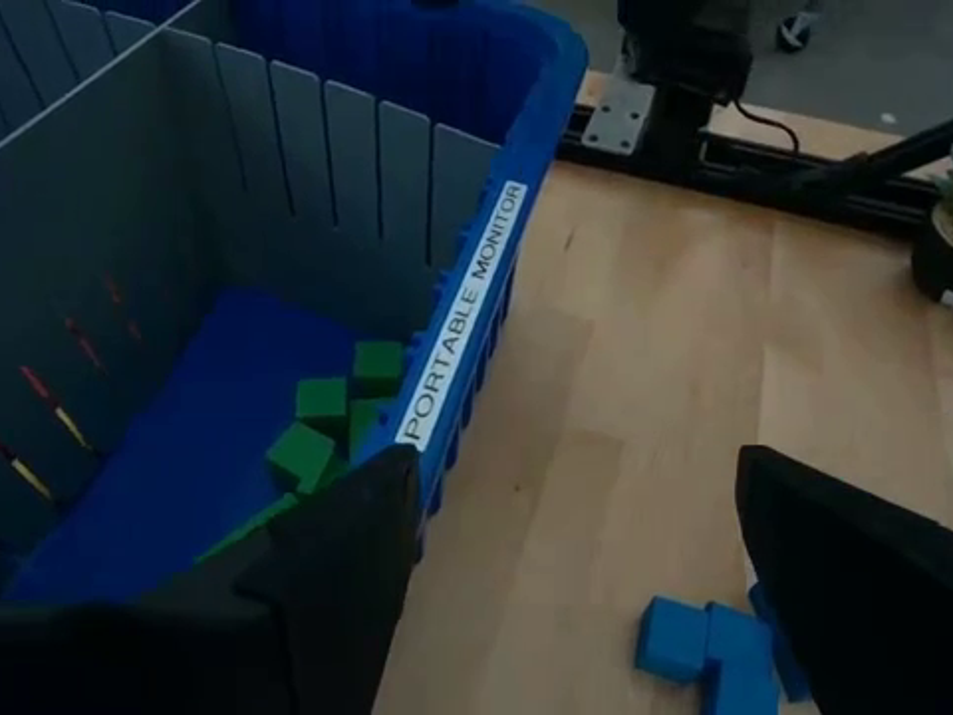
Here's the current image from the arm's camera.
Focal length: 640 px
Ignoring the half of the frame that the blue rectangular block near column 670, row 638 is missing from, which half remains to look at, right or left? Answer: Right
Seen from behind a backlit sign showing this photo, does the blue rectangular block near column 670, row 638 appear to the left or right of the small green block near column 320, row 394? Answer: Left
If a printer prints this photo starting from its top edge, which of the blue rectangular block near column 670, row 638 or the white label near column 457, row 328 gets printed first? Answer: The white label
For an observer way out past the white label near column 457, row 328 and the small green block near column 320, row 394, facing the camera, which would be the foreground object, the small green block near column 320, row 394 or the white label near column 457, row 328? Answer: The small green block
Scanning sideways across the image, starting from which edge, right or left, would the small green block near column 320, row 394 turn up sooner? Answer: Left
